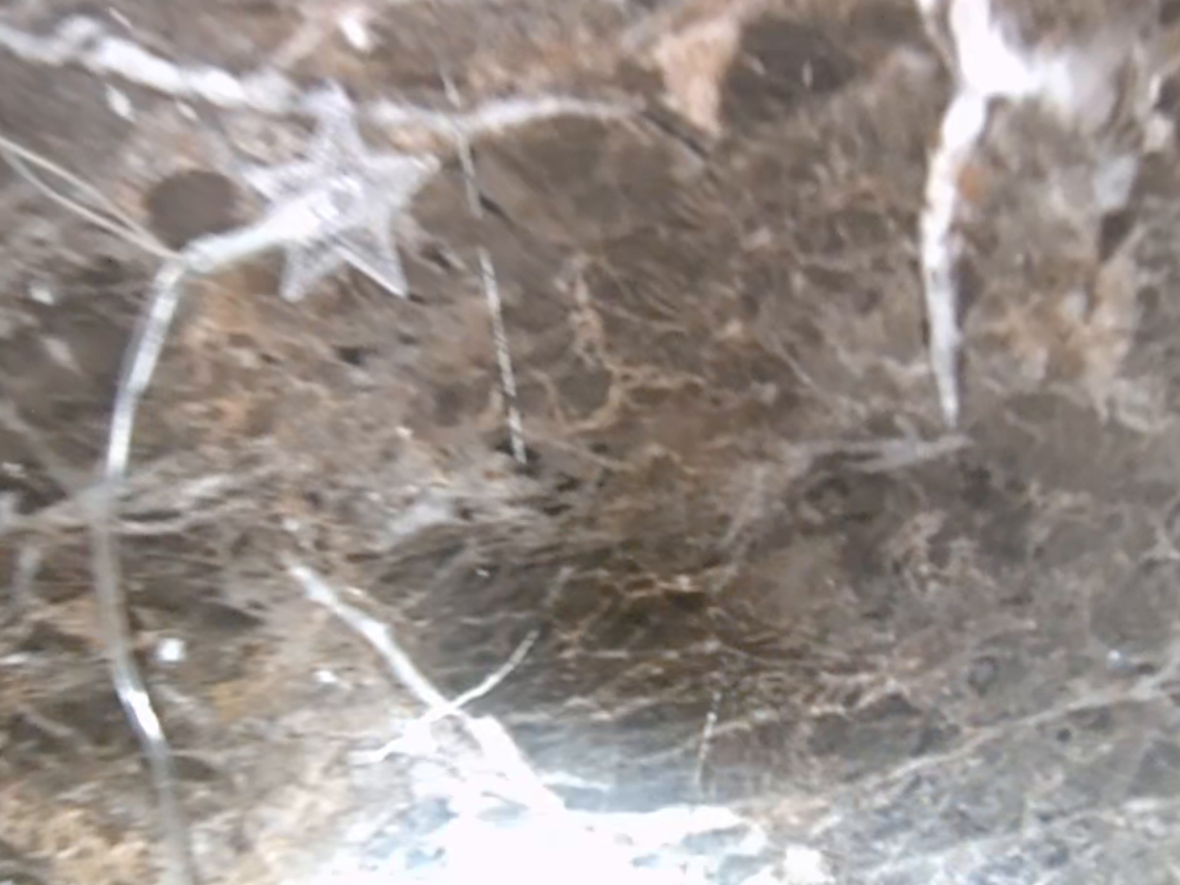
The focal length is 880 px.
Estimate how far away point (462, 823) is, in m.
0.149
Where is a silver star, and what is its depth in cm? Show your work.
Position in the image: (336, 196)
Endpoints: (281, 292), (383, 153)
Size in pixels = √((383 − 281)² + (292 − 153)²) = 172 px
Physical size ≈ 2.7 cm
Depth = focal length × physical size ÷ size in pixels = 880 × 2.7 ÷ 172 = 13.8 cm
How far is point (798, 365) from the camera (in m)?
0.133
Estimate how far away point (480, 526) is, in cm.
14.4
